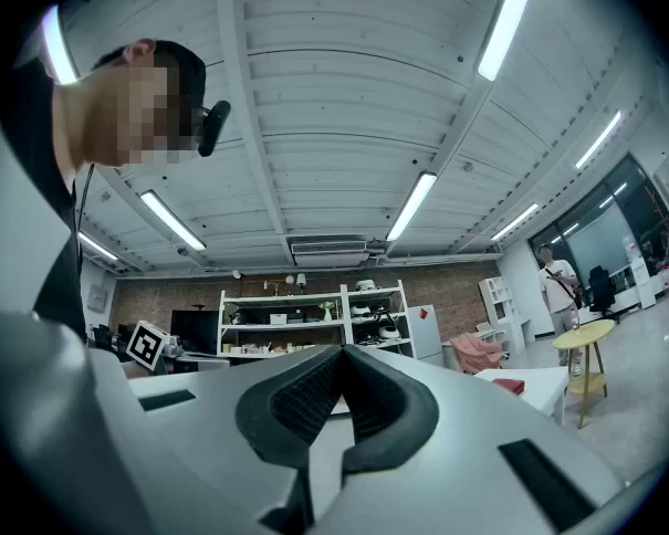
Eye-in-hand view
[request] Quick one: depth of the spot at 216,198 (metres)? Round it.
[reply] Roughly 1.92 metres.
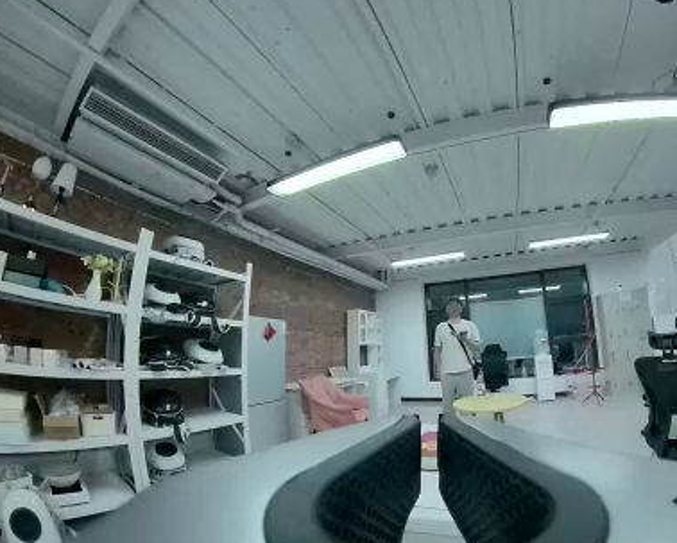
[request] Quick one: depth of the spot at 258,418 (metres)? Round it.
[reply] Roughly 2.57 metres.
